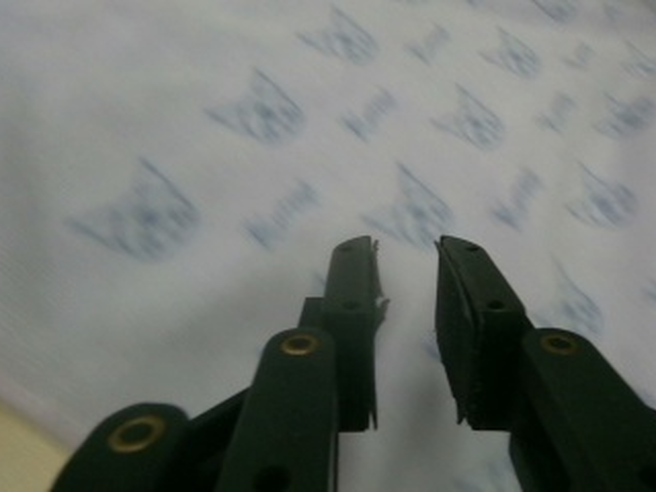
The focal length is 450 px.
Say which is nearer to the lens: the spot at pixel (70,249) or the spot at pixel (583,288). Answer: the spot at pixel (70,249)
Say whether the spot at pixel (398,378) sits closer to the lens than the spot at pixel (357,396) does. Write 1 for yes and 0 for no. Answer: 0
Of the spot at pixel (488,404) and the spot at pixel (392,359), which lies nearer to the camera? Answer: the spot at pixel (488,404)
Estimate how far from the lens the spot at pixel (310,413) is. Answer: 2.3 inches
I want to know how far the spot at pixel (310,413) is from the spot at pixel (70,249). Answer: 4.1 inches
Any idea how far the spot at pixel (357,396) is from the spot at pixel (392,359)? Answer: 1.9 inches
